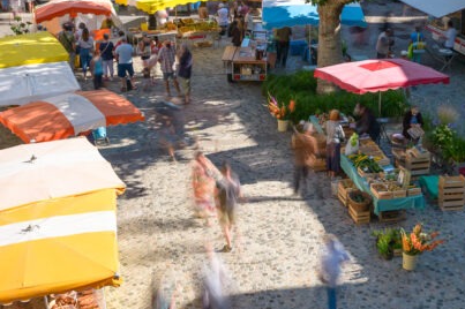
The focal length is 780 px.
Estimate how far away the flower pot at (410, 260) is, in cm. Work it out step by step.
Endpoints: (408, 253), (408, 271)
Actual span: about 26.6 cm
Apparent span = 271 - 253 = 18 px
Distance = focal length * actual span / apparent span = 780 * 26.6 / 18 = 1152.7 cm
